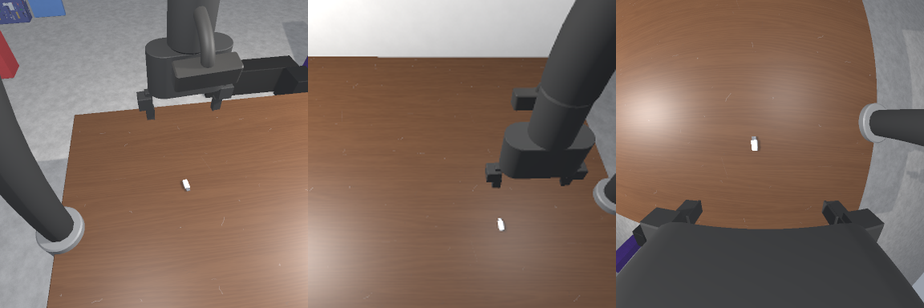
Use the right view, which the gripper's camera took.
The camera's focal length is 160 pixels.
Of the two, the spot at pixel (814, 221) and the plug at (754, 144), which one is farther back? Probably the spot at pixel (814, 221).
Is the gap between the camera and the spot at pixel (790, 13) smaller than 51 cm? Yep.
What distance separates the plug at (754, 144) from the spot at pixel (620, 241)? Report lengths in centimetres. The distance is about 248.6 cm.
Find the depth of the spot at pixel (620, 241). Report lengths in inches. Around 45.1 in.
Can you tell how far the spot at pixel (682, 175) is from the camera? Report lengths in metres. Approximately 0.314 m.
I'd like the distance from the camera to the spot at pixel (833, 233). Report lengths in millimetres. Its depth is about 49 mm.
